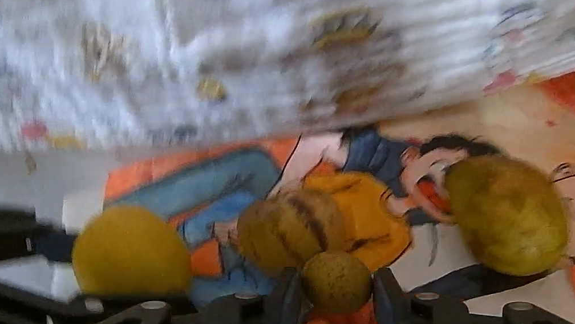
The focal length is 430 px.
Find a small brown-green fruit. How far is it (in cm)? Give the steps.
Pixel: (336, 282)
Edges: (334, 251), (339, 314)
Apparent size = √((339 - 334)² + (314 - 251)²) = 63 px
Physical size ≈ 2.0 cm
Distance = focal length × physical size / apparent size = 430 × 2.0 / 63 = 13.7 cm
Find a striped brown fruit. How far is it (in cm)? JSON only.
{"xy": [292, 233], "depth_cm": 18.0}
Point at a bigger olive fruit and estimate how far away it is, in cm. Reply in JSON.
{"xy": [506, 222], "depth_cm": 17.2}
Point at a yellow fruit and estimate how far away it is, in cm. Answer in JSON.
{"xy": [129, 251], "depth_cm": 16.8}
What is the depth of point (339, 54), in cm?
21.8
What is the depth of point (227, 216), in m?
0.240
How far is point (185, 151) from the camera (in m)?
0.281
